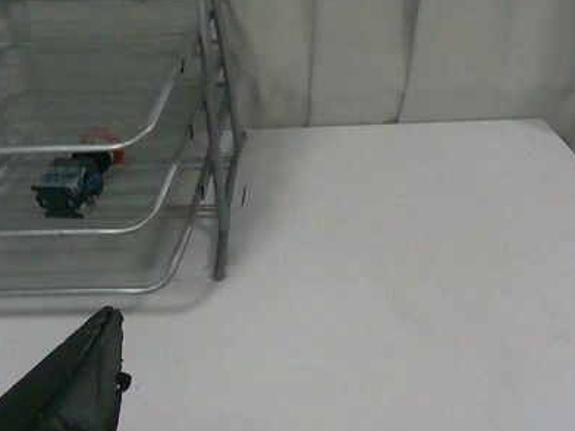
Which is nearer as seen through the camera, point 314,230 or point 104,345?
point 104,345

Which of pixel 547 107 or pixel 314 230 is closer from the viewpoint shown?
pixel 314 230

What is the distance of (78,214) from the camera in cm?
44.8

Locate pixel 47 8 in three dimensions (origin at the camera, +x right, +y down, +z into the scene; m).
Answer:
(-0.273, -0.236, 0.648)

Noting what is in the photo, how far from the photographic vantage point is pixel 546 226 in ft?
1.859

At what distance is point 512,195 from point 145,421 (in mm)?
422

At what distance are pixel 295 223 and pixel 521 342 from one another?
23.4 centimetres

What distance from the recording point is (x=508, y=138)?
2.331 feet

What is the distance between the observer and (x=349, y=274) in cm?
51.9

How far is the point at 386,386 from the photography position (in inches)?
16.52

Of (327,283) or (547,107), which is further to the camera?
(547,107)

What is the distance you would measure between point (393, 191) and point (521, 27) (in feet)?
0.840

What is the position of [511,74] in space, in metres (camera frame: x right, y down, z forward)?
(0.276, -0.175, 0.709)

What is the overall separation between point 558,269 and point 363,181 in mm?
218

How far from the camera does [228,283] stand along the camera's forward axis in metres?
0.514

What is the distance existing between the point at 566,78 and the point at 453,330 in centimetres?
42.5

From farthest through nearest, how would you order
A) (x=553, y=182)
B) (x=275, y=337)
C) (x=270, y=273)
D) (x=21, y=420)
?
(x=553, y=182), (x=270, y=273), (x=275, y=337), (x=21, y=420)

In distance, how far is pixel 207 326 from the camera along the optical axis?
1.555 feet

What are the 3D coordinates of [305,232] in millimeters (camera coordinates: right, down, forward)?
(18, 16, 571)

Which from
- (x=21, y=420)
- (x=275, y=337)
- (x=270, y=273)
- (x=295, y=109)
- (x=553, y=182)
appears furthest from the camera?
(x=295, y=109)

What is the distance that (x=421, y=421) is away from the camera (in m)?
0.395

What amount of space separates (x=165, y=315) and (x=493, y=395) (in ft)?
0.845

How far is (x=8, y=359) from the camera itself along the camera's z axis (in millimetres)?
456
